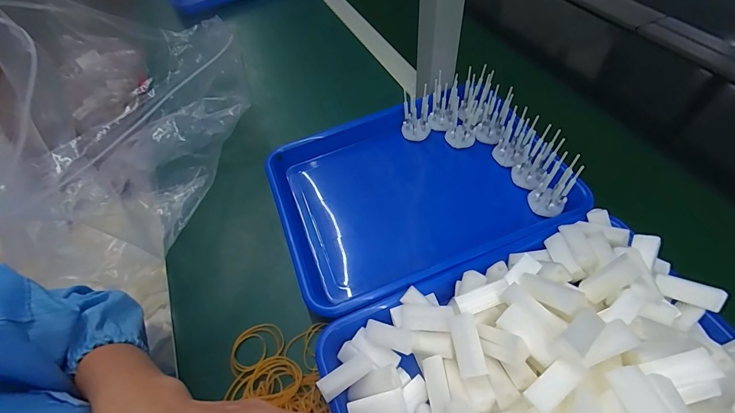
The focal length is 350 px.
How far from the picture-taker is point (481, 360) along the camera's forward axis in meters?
0.269

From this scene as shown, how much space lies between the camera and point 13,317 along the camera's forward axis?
0.245m

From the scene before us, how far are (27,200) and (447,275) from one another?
0.493 meters

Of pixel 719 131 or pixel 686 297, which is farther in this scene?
pixel 719 131

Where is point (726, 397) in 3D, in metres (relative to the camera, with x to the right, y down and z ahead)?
(0.250, 0.133, 0.243)

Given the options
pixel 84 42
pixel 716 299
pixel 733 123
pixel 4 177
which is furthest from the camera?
pixel 733 123

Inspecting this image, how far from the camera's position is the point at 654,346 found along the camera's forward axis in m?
0.245

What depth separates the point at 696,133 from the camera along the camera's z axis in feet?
4.159

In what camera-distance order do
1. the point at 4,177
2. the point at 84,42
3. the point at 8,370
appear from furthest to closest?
the point at 84,42, the point at 4,177, the point at 8,370

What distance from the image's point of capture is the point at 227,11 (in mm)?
843

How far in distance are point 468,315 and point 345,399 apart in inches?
4.77

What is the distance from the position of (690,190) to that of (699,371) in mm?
1563

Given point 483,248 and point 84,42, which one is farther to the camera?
point 84,42

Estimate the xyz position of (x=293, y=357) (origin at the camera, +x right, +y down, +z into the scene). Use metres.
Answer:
(-0.071, 0.144, 0.332)

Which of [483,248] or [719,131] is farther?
[719,131]

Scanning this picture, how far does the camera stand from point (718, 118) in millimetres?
1230

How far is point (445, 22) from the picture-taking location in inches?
17.01

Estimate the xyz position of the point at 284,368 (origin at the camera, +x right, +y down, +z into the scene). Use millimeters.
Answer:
(-77, 151, 326)

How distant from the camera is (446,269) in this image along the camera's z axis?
0.343 m

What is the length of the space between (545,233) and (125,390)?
1.218 ft

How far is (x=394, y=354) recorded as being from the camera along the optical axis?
313mm

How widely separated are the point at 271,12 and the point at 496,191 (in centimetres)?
78.2

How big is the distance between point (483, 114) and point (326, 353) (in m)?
0.350
